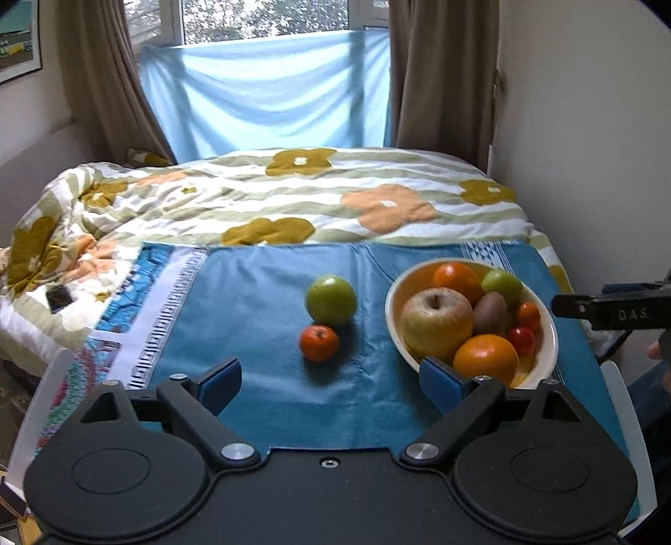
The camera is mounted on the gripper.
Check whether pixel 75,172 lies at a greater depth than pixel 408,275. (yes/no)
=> yes
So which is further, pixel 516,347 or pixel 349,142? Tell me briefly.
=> Pixel 349,142, I'd say.
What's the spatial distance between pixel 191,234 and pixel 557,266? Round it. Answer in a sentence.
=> I'd say 105cm.
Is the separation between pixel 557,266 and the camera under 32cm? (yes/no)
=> no
